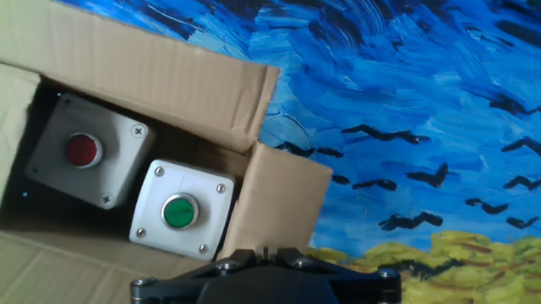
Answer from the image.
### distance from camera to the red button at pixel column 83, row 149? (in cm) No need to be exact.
It's about 29 centimetres away.

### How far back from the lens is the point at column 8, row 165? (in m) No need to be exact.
Somewhere near 0.25 metres.

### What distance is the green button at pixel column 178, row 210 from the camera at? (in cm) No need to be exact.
Close to 30 centimetres.

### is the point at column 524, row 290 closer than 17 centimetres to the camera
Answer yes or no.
no

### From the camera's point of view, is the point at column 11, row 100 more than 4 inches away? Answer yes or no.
yes

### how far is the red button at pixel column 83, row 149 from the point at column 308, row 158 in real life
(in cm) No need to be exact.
About 21 centimetres.

